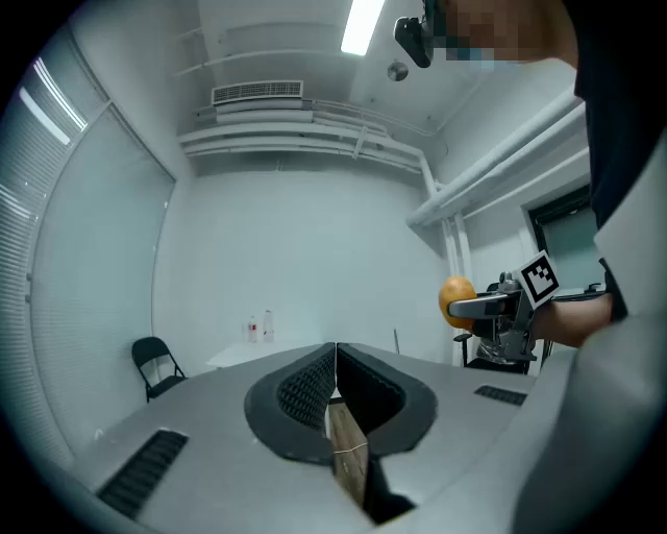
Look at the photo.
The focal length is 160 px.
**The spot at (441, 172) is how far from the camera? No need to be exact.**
5 ft

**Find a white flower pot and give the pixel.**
Not in frame

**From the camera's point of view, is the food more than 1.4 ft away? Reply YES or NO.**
NO

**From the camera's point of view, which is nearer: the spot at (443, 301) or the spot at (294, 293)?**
The spot at (443, 301)

